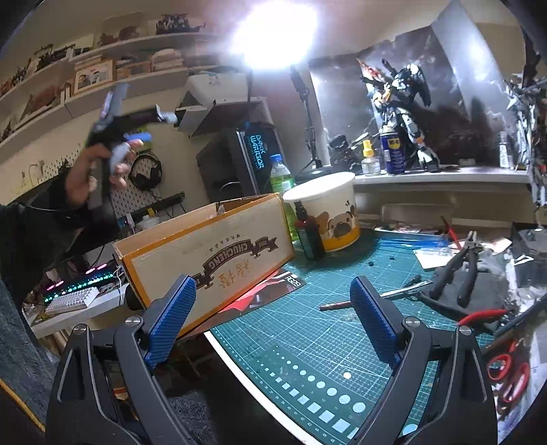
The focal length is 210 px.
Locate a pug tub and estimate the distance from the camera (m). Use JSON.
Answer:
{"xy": [325, 209], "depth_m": 0.420}

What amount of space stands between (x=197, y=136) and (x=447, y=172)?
1.180 m

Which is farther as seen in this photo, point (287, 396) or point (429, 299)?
point (429, 299)

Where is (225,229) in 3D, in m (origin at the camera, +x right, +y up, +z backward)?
(-0.080, -0.015, -0.355)

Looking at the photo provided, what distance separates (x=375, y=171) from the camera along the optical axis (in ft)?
1.455

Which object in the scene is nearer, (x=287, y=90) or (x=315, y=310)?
(x=315, y=310)

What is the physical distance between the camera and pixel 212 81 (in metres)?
0.695

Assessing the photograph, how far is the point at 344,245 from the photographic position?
44.9 centimetres

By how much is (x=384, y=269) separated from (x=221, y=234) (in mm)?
293

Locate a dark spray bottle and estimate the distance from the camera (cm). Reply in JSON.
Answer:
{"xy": [309, 232], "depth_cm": 42.2}

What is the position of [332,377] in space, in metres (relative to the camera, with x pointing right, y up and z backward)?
(0.063, -0.164, -0.170)

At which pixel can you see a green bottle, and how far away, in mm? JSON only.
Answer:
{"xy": [282, 178], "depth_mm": 556}

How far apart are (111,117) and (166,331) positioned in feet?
1.035

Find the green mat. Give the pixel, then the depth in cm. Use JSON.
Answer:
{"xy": [308, 342], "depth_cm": 23.1}

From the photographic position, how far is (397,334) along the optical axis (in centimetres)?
6.3

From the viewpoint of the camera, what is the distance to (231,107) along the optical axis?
2.564 feet

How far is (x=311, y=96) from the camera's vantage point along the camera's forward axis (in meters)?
0.591

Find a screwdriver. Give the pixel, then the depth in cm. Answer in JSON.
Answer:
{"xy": [338, 306], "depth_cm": 27.8}

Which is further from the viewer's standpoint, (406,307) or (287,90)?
(287,90)

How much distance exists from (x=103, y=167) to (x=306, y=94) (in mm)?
619

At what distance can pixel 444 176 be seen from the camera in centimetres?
30.2

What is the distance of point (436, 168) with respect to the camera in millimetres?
328
